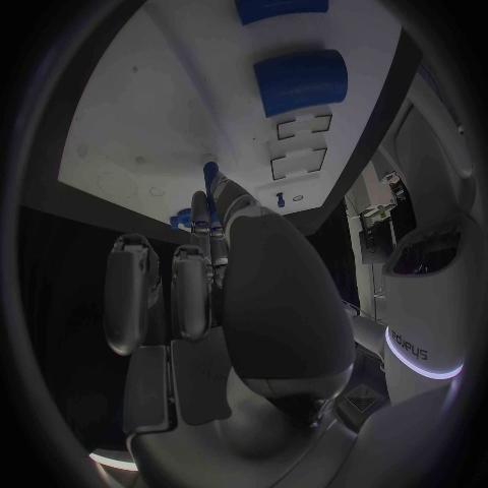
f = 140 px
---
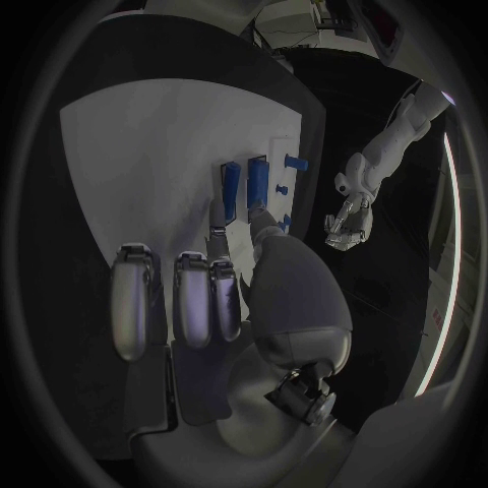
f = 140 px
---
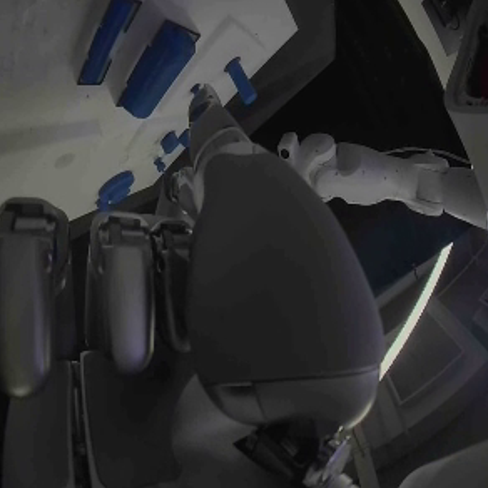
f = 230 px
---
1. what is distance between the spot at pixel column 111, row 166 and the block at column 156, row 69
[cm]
17.2
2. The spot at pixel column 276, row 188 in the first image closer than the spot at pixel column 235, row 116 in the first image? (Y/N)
N
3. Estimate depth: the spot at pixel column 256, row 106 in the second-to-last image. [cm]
14.0
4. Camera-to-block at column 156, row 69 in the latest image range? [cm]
11.3
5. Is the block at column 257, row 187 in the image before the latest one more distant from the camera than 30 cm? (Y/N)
N
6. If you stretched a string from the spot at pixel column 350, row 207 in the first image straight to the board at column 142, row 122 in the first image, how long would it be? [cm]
179.8
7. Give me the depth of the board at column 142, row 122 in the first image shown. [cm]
7.4
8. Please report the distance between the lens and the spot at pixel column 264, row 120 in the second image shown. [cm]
15.8
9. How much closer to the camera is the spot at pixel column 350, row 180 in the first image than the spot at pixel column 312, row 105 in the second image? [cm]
8.1
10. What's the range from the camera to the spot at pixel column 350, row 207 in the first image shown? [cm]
123.8
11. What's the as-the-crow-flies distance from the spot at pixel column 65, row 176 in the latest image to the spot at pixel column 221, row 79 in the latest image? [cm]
19.6
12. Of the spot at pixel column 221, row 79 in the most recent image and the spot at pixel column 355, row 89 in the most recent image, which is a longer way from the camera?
spot at pixel column 355, row 89 in the most recent image
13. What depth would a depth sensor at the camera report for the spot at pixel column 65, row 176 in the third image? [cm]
16.4
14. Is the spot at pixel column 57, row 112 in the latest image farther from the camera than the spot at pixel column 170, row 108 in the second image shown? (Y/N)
Y
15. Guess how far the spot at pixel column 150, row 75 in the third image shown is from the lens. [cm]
11.5
